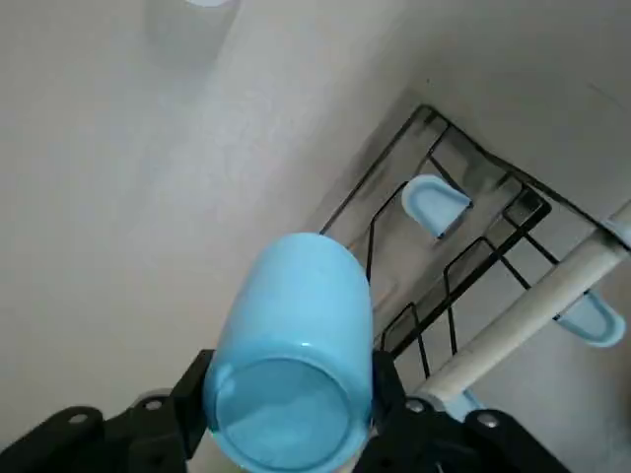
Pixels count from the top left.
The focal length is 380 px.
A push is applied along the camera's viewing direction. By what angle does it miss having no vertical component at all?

69 deg

